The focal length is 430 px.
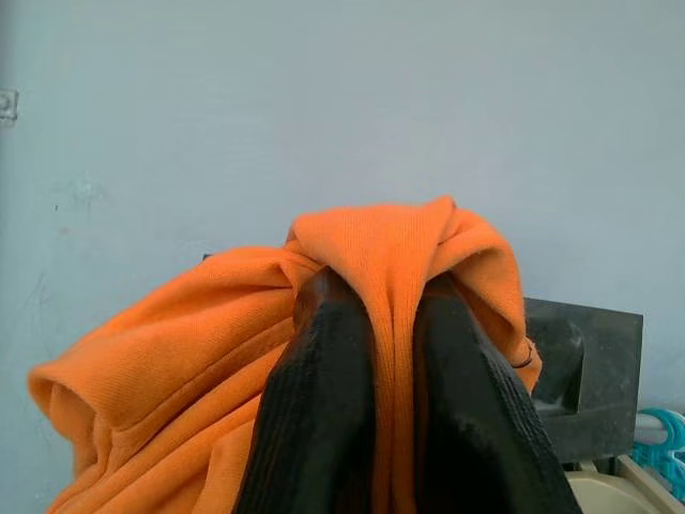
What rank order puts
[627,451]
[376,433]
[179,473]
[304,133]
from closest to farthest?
1. [376,433]
2. [179,473]
3. [627,451]
4. [304,133]

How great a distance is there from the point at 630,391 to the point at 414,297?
0.44 metres

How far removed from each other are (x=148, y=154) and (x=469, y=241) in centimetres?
55.6

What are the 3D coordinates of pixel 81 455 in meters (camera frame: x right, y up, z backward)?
(-0.065, -0.051, -0.108)

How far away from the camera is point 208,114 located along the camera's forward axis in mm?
548

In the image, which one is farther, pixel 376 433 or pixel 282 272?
pixel 282 272

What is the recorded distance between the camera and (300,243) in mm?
101

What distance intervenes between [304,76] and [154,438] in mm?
519

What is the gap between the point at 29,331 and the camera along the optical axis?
0.55m

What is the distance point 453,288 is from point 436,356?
1.8 cm

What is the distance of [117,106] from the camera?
1.810ft

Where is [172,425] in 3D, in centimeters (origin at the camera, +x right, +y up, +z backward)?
(-3.8, -3.9, -9.6)

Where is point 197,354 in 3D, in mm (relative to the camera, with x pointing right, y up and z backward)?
(-33, -24, -98)

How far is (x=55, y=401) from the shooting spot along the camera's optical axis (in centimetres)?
10.4

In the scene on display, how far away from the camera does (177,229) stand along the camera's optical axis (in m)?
0.55

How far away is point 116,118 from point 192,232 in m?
0.18

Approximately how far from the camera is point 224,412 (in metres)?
0.09

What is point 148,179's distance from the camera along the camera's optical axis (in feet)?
1.81

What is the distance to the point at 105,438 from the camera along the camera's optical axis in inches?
3.90

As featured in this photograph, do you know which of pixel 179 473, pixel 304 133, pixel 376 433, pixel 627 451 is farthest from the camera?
pixel 304 133

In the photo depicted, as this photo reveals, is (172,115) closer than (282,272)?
No

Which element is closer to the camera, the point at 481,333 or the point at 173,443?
the point at 481,333

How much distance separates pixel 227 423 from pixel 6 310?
614mm
